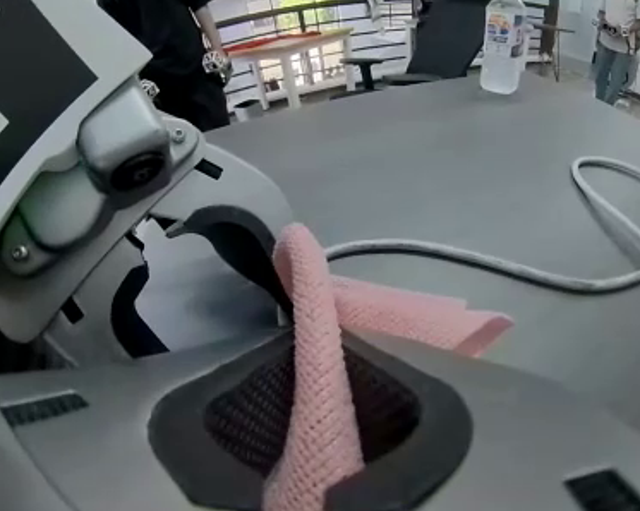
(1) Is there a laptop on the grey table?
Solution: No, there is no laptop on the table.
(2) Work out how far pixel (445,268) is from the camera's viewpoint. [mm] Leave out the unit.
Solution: 170
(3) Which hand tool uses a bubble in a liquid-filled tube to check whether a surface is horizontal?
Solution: A spirit level
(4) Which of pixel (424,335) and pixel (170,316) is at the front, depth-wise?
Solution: pixel (424,335)
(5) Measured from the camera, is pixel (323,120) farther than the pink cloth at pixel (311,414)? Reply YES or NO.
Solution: YES.
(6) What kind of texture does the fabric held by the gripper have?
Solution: A bumpy, woven-looking texture
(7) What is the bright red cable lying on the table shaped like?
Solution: The cable is grey, and it curves in a loop.
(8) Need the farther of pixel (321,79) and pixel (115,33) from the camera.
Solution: pixel (321,79)
